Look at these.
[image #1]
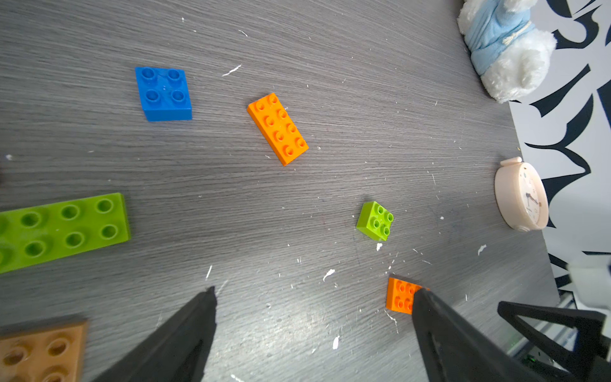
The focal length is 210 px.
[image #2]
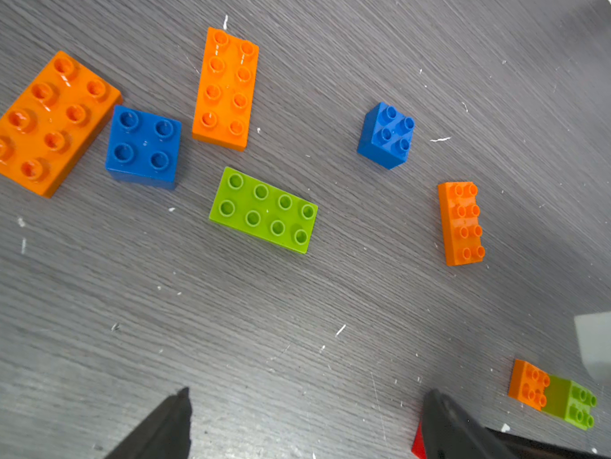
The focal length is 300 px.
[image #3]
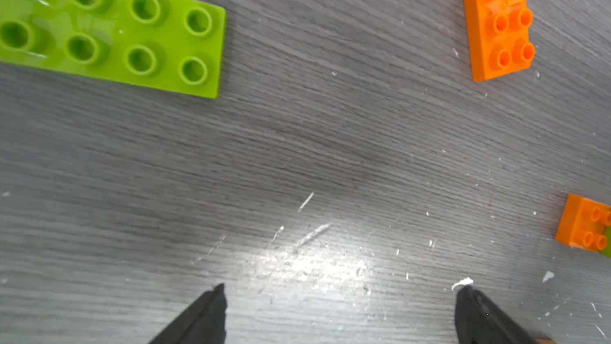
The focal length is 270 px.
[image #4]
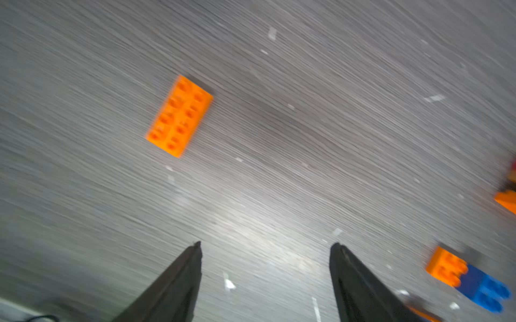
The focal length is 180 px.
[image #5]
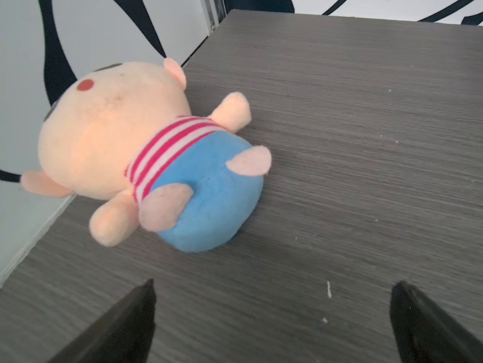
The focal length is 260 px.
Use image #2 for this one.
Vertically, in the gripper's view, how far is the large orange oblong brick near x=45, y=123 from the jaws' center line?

7.1 cm up.

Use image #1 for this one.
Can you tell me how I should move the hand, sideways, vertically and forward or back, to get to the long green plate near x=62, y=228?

15.0 cm to the left / 0.7 cm up / 4.1 cm forward.

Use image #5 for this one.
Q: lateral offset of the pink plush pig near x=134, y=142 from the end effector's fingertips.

8.9 cm to the left.

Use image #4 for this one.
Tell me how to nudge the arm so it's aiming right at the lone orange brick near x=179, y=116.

7.5 cm to the left / 4.5 cm up.

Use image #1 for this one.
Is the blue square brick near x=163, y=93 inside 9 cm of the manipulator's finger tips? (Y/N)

N.

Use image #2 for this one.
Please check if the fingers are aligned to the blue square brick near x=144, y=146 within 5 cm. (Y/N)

N.

